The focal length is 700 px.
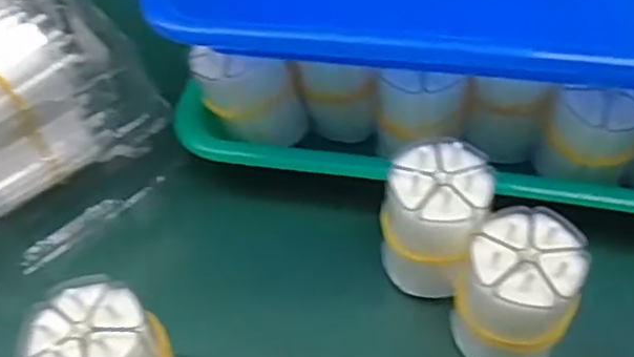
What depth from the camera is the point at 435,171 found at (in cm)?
25.1

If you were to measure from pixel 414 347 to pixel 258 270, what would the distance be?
80mm

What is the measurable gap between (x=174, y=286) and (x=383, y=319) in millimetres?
96

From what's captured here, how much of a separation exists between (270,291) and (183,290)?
0.04 metres

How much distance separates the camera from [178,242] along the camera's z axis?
330 millimetres

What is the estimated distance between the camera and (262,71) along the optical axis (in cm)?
29.4

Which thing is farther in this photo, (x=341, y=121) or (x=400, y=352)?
(x=341, y=121)

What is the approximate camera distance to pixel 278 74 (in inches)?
11.78

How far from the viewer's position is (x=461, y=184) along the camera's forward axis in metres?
0.25

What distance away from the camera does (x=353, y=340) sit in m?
0.29

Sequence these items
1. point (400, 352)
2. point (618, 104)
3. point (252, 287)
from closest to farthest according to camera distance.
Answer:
1. point (618, 104)
2. point (400, 352)
3. point (252, 287)

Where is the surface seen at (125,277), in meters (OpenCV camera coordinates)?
(-0.086, 0.045, 0.316)

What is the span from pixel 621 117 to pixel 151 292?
0.688 ft

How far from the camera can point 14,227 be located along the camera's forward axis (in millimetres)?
315

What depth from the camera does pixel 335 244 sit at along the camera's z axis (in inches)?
12.65

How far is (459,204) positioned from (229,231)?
128 mm

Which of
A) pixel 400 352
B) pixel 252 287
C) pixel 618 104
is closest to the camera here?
pixel 618 104

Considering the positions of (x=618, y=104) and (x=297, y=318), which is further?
(x=297, y=318)

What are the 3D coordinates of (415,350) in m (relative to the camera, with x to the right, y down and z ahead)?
(0.040, 0.071, 0.286)

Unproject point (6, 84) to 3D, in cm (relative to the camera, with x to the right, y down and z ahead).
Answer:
(-12.0, -3.6, 27.5)

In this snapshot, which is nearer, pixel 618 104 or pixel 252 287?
pixel 618 104

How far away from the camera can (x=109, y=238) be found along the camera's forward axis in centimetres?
32.6

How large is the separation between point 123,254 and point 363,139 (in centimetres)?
12.3
